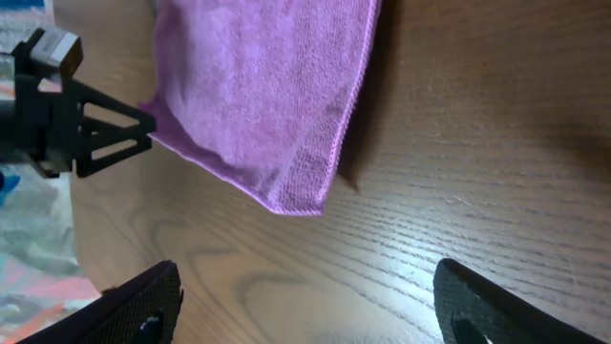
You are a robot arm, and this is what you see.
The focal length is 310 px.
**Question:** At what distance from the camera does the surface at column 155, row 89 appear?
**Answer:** 37.1 centimeters

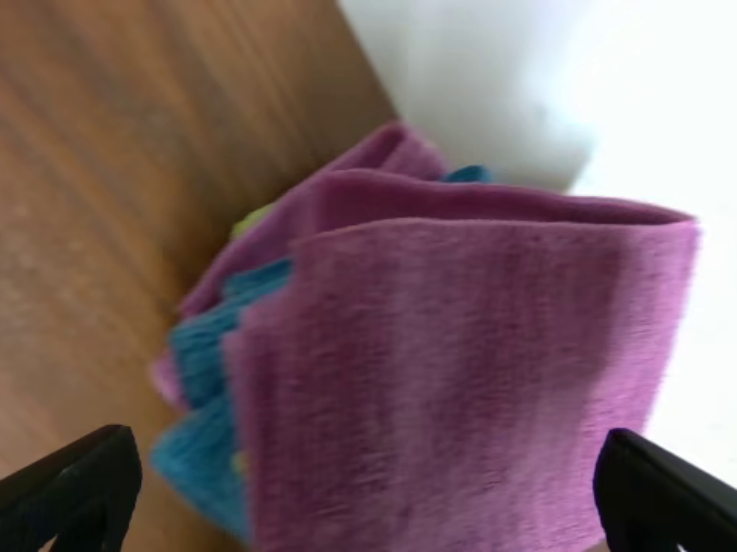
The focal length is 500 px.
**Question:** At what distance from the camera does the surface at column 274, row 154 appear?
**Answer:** 22.9 centimeters

